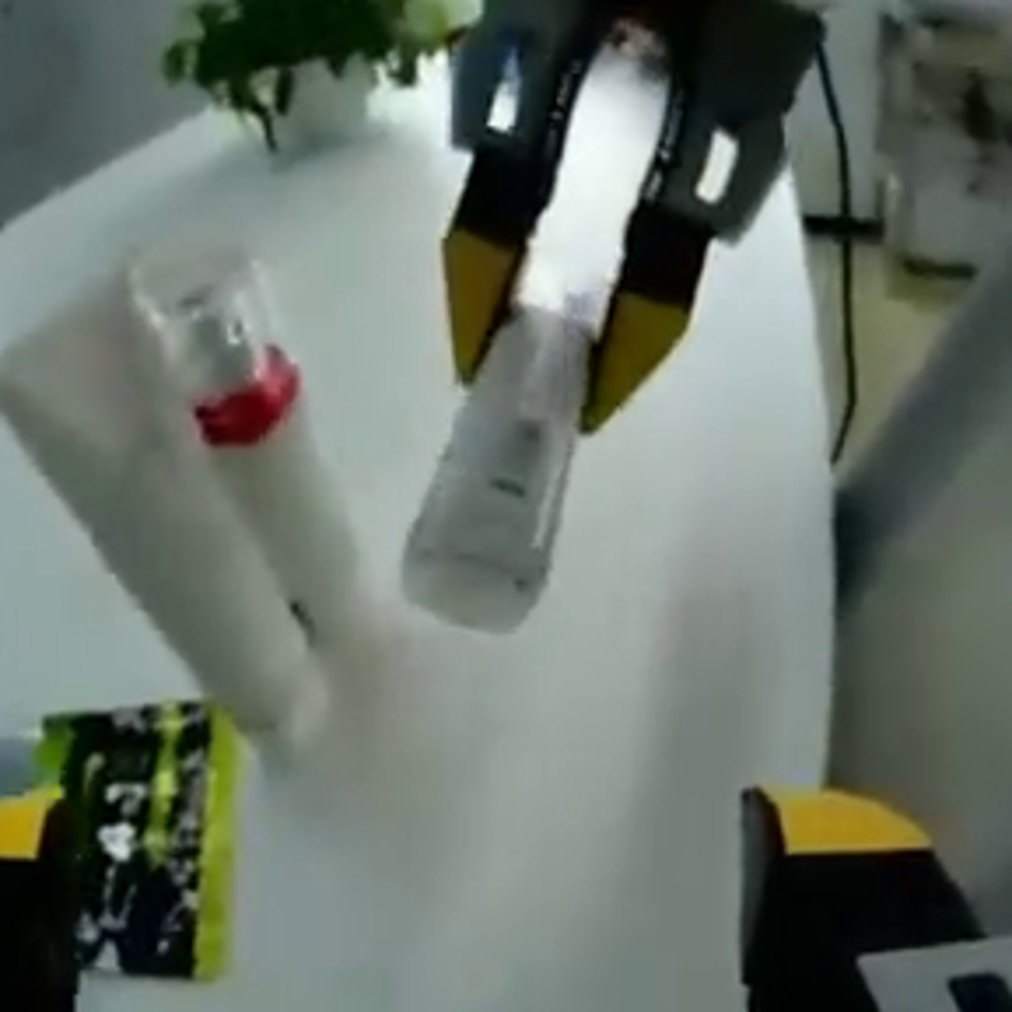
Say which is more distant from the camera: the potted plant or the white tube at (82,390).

The potted plant.

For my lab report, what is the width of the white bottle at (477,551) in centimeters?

About 2.7 cm.

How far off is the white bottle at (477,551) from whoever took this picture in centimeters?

Close to 14.5 cm.

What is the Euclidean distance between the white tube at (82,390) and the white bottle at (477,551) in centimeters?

Looks like 10.1 cm.

